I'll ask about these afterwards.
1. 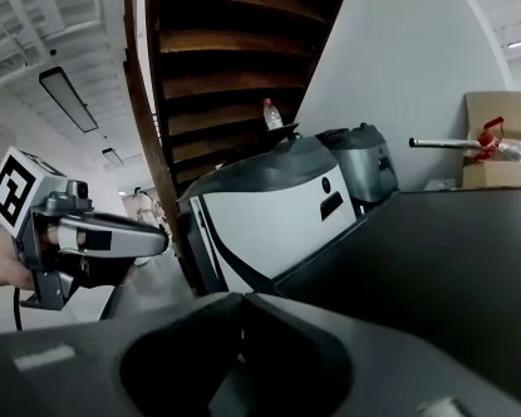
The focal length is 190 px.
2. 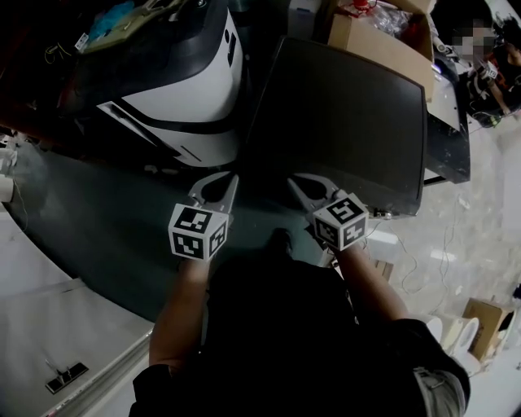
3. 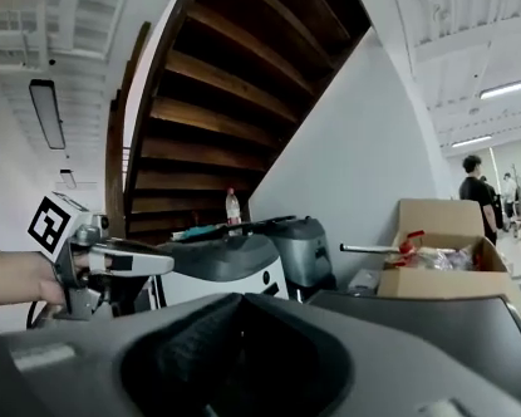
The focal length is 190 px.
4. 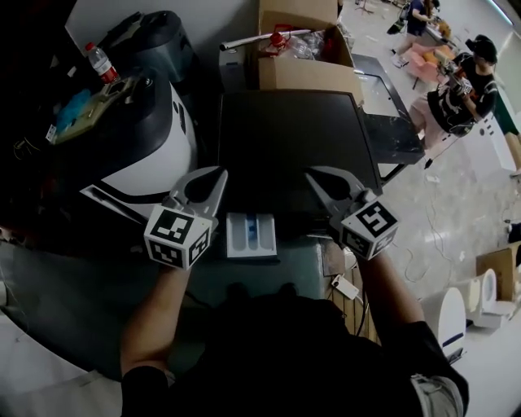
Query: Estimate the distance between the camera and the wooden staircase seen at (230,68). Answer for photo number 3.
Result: 1043 mm
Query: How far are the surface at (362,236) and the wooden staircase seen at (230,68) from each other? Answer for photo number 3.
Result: 1559 mm
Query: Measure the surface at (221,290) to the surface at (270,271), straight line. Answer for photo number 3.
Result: 247 mm
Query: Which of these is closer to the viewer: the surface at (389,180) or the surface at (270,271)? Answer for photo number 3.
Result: The surface at (270,271)
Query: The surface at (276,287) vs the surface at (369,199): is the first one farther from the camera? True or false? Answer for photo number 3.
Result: False
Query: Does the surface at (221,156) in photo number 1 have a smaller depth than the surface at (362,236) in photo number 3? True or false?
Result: False
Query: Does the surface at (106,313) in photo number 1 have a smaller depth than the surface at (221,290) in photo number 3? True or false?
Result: False
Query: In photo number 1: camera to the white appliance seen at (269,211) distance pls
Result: 494 mm
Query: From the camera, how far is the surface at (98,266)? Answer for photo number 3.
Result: 176 mm
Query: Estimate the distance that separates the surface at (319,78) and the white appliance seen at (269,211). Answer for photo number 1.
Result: 1520 mm
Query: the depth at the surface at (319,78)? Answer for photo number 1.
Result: 1402 mm
